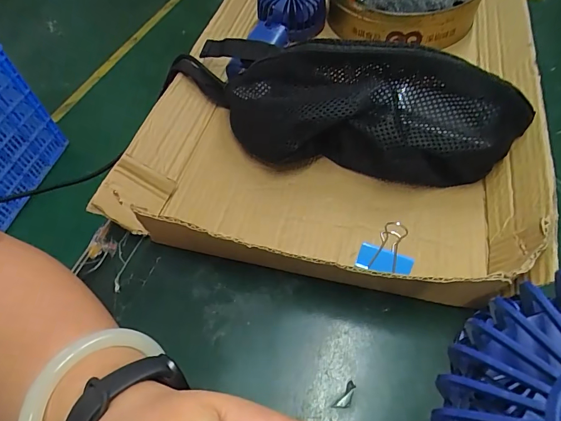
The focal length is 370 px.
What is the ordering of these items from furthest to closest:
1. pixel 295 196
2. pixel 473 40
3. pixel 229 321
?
pixel 473 40
pixel 295 196
pixel 229 321

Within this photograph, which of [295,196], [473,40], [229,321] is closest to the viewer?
[229,321]

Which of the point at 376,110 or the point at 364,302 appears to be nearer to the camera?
the point at 364,302

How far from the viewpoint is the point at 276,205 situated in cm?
34.6

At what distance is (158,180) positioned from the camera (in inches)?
13.44

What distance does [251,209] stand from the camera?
345 millimetres

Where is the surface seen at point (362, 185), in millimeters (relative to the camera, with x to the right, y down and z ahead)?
(76, -23, 345)

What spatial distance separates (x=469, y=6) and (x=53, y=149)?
1308 millimetres

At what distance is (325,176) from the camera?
14.01 inches

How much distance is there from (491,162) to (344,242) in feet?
0.465

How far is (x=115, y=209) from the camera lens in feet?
1.034

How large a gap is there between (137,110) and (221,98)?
1151 millimetres

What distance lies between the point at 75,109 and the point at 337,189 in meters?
1.386

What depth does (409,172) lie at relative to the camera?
1.084 feet

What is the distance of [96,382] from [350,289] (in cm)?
18.6

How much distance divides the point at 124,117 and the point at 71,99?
0.799 ft

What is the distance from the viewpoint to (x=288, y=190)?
353 mm

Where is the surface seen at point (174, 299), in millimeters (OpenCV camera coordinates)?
(-86, 73, 301)

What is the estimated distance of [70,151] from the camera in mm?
1344

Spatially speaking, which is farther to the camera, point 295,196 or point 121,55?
point 121,55

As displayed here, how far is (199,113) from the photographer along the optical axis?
0.406m

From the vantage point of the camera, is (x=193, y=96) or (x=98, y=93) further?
(x=98, y=93)

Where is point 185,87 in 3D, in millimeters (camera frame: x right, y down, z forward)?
(-104, -135, 405)
